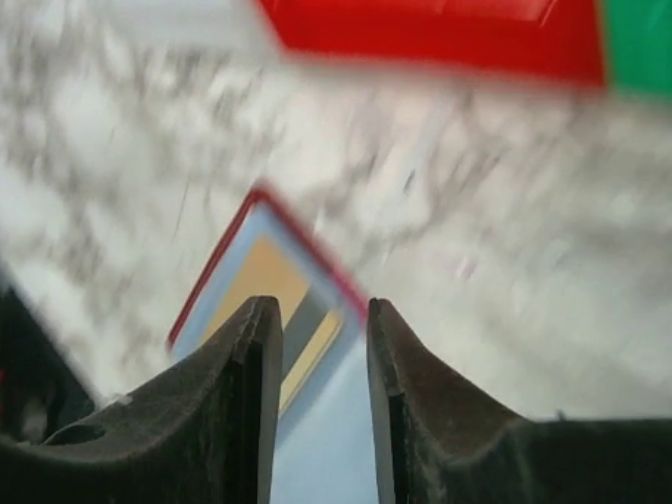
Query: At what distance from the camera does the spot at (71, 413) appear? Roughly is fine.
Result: 406 mm
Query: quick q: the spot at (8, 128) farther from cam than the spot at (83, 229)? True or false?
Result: true
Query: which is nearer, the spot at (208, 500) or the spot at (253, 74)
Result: the spot at (208, 500)
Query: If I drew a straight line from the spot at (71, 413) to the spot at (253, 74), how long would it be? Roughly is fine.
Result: 251 mm
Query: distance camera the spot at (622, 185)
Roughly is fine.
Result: 185 mm
